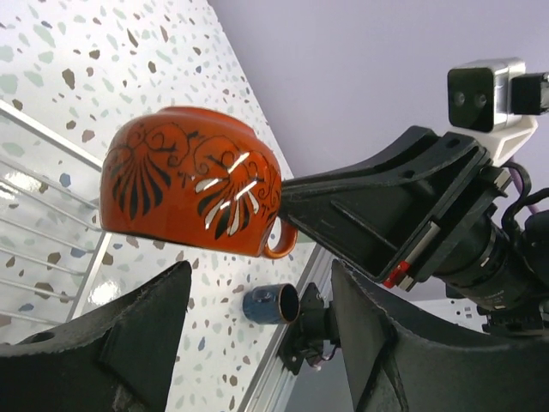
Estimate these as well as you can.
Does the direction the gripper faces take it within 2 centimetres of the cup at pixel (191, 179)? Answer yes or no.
No.
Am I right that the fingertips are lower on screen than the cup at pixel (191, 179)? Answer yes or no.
Yes.
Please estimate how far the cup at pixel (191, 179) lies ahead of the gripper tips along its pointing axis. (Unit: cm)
About 1.0 centimetres.
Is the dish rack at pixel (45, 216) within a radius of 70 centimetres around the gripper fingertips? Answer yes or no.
Yes.
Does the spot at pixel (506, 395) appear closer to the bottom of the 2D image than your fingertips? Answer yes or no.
Yes.
